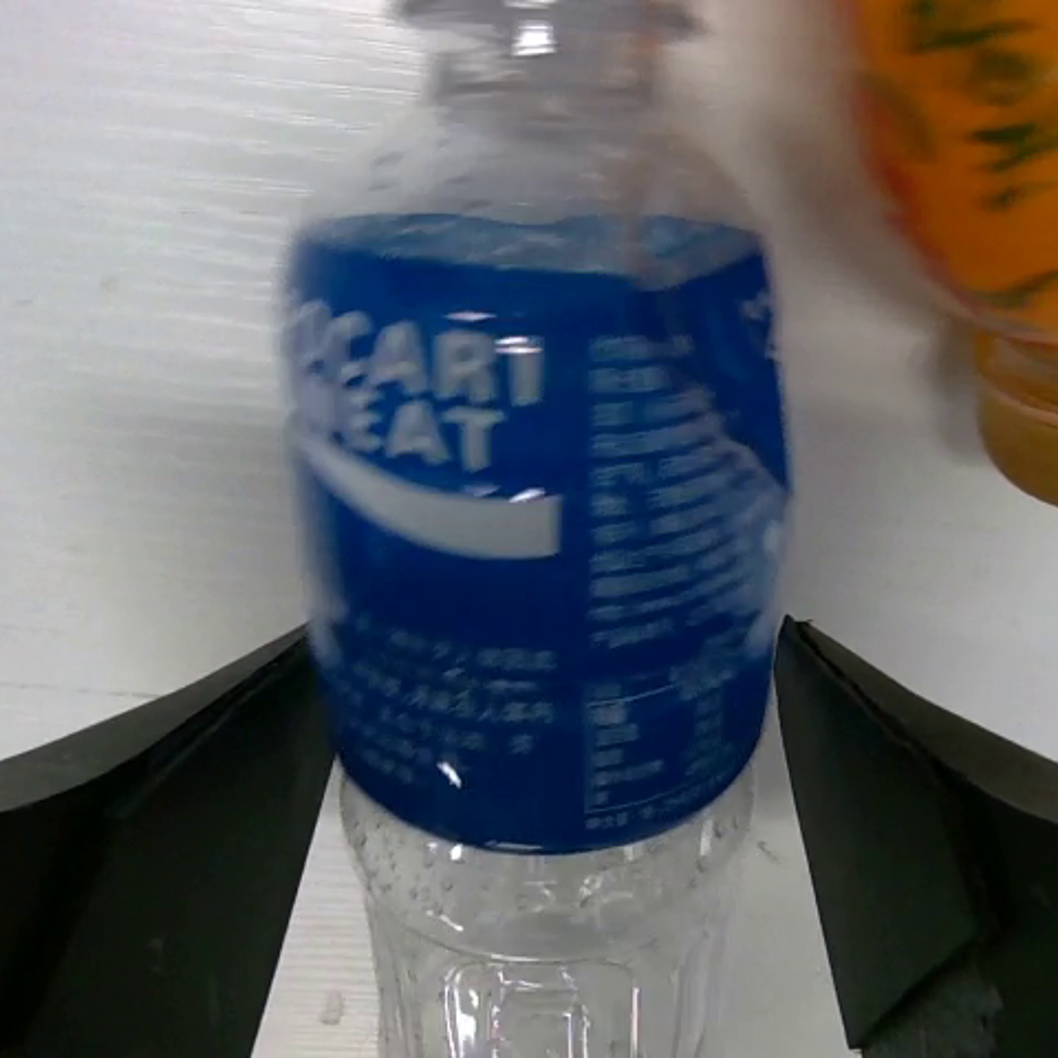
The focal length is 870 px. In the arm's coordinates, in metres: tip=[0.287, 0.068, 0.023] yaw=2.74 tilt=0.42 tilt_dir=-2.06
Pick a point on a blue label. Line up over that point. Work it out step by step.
Blue label: pixel (543, 441)
Spot straight below the gripper: (561, 598)
Gap right in the image ≈ -0.001 m
Gap up in the image ≈ 0.053 m
Image right, in the arm's axes = (cos(yaw), sin(yaw)) = (cos(2.74), sin(2.74)) = (-0.920, 0.391)
Image up, in the arm's axes = (-sin(yaw), cos(yaw)) = (-0.391, -0.920)
Move = gap right * image right + gap up * image up = -0.001 * (-0.920, 0.391) + 0.053 * (-0.391, -0.920) = (-0.020, -0.049) m
Goal = tip + move = (0.287, 0.068) + (-0.020, -0.049) = (0.267, 0.019) m
Length of the move = sqrt((-0.020)^2 + (-0.049)^2) = 0.053 m
Already lined up (within 0.02 m)? 0.053 >= 0.02, so no
